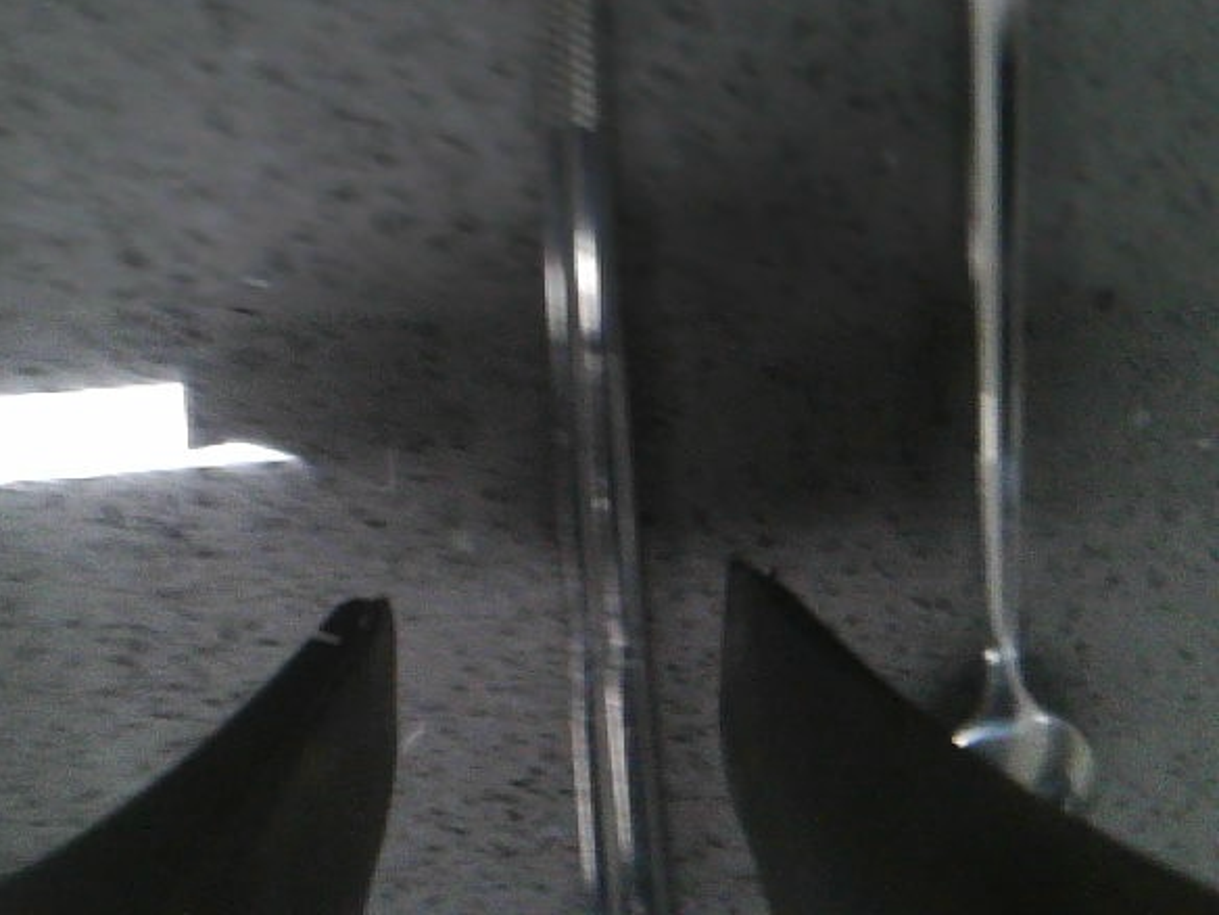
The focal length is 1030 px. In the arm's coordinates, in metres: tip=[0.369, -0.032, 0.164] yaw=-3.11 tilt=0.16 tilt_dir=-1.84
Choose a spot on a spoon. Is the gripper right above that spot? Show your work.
Spoon: pixel (1036, 746)
Where the gripper would land: (551, 523)
Error right in the picture ≈ 0.085 m
Error up in the picture ≈ -0.047 m
Picture right, in the arm's axes = (cos(yaw), sin(yaw)) = (cos(-3.11), sin(-3.11)) = (-1.000, -0.032)
Picture up, in the arm's axes = (-sin(yaw), cos(yaw)) = (0.032, -1.000)
Move = error right * picture right + error up * picture up = 0.085 * (-1.000, -0.032) + (-0.047) * (0.032, -1.000) = (-0.087, 0.044) m
Target = tip + move = (0.369, -0.032) + (-0.087, 0.044) = (0.282, 0.012) m
Length of the move = sqrt((-0.087)^2 + 0.044^2) = 0.097 m
Lined up (within 0.02 m)? 0.097 >= 0.02, so no
